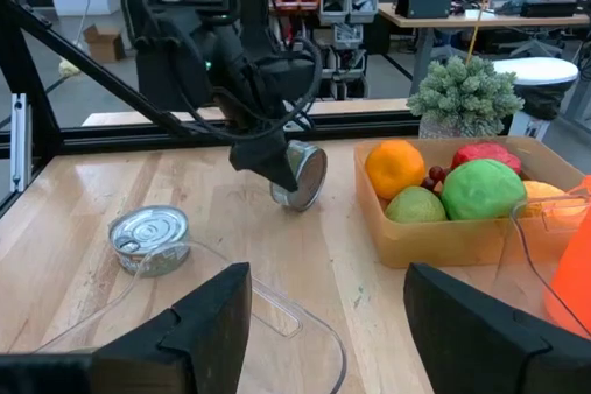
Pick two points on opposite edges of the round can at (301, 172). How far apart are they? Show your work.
Actual span ≈ 8.1 cm
Opposite edges: (287, 205), (313, 146)
Span in pixels = √((313 - 287)² + (205 - 146)²) = 64 px
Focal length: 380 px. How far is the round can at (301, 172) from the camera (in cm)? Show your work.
Distance = focal length · actual span / span in pixels = 380 · 8.1 / 64 = 48.1 cm
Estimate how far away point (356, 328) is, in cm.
34.3
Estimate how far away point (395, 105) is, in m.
0.761
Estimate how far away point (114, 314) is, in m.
0.361
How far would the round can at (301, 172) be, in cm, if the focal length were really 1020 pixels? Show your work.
Distance = focal length · actual span / span in pixels = 1020 · 8.1 / 64 = 129.1 cm
